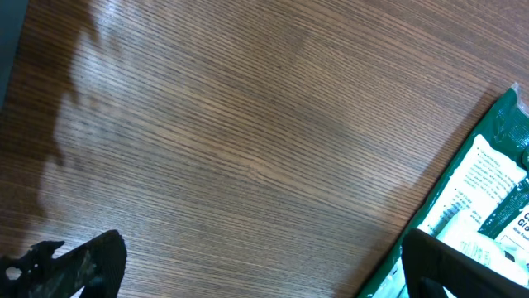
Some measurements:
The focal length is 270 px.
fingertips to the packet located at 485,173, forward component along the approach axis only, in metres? 0.101
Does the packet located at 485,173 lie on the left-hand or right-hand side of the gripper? right
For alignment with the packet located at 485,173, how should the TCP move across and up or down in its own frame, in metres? right 0.166 / down 0.032
